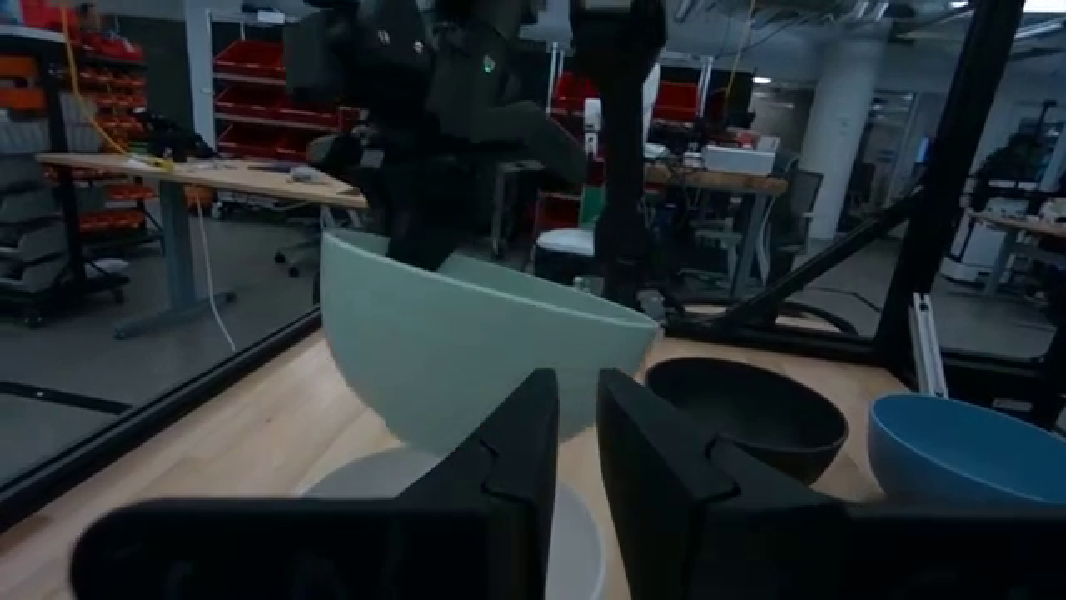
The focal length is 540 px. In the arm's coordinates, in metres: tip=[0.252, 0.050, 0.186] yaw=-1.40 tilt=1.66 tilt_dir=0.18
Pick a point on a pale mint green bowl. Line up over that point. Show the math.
Pale mint green bowl: at (445, 334)
Going straight down, the gripper lands: below the picture
Offset right in the picture: about -0.038 m
Offset up in the picture: about 0.061 m
Picture right, in the arm's axes = (cos(yaw), sin(yaw)) = (cos(-1.40), sin(-1.40)) = (0.170, -0.985)
Picture up, in the arm's axes = (-sin(yaw), cos(yaw)) = (0.985, 0.170)
Move = offset right * picture right + offset up * picture up = -0.038 * (0.170, -0.985) + 0.061 * (0.985, 0.170) = (0.054, 0.048) m
New position = tip + move = (0.252, 0.050) + (0.054, 0.048) = (0.306, 0.098) m
Distance to move = sqrt(0.054^2 + 0.048^2) = 0.072 m
Lined up before moving (within 0.02 m)? 0.072 >= 0.02, so no
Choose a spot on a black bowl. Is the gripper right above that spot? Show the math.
Black bowl: at (742, 400)
Going straight down, the gripper lands: below the picture
Offset right in the picture: about 0.190 m
Offset up in the picture: about 0.353 m
Picture right, in the arm's axes = (cos(yaw), sin(yaw)) = (cos(-1.40), sin(-1.40)) = (0.170, -0.985)
Picture up, in the arm's axes = (-sin(yaw), cos(yaw)) = (0.985, 0.170)
Move = offset right * picture right + offset up * picture up = 0.190 * (0.170, -0.985) + 0.353 * (0.985, 0.170) = (0.380, -0.127) m
New position = tip + move = (0.252, 0.050) + (0.380, -0.127) = (0.632, -0.077) m
Distance to move = sqrt(0.380^2 + (-0.127)^2) = 0.401 m
Lined up (within 0.02 m)? 0.401 >= 0.02, so no
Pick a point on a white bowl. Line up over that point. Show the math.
White bowl: at (575, 539)
Going straight down, the gripper lands: below the picture
Offset right in the picture: about 0.035 m
Offset up in the picture: about 0.208 m
Picture right, in the arm's axes = (cos(yaw), sin(yaw)) = (cos(-1.40), sin(-1.40)) = (0.170, -0.985)
Picture up, in the arm's axes = (-sin(yaw), cos(yaw)) = (0.985, 0.170)
Move = offset right * picture right + offset up * picture up = 0.035 * (0.170, -0.985) + 0.208 * (0.985, 0.170) = (0.211, 0.001) m
New position = tip + move = (0.252, 0.050) + (0.211, 0.001) = (0.463, 0.051) m
Distance to move = sqrt(0.211^2 + 0.001^2) = 0.211 m
Lined up before moving (within 0.02 m)? 0.211 >= 0.02, so no
